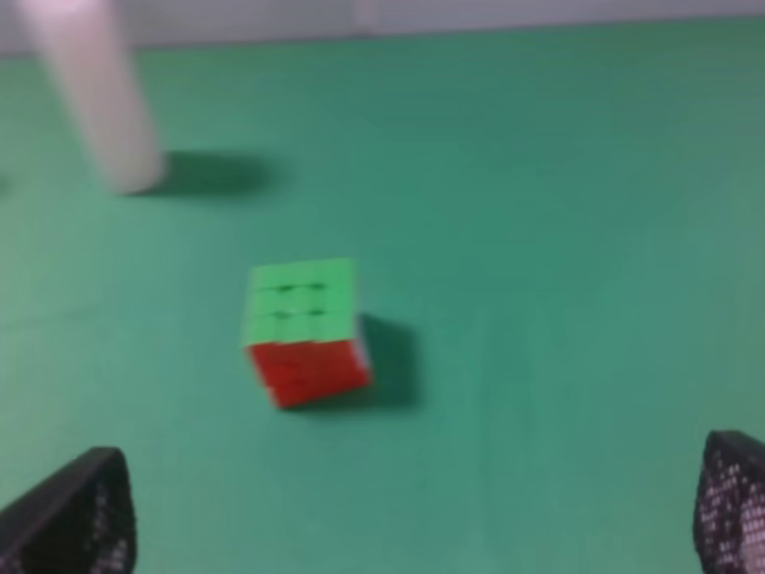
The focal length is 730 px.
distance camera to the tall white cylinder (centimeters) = 43.5
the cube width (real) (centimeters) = 6.0
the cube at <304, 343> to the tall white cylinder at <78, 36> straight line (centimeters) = 23.2
